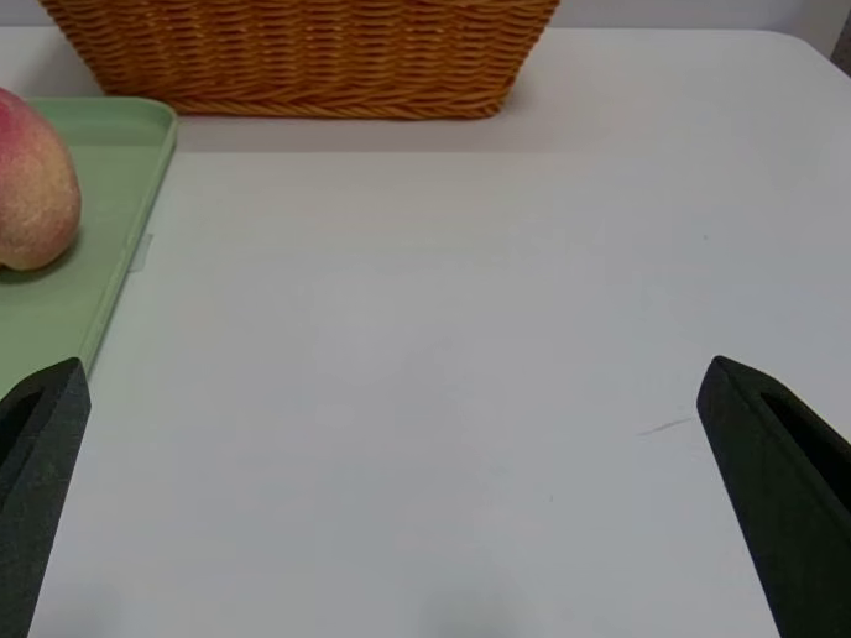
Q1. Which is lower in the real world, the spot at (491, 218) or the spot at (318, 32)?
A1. The spot at (491, 218)

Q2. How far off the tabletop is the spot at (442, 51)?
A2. 4.2 centimeters

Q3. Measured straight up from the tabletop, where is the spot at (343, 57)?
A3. 3.7 centimeters

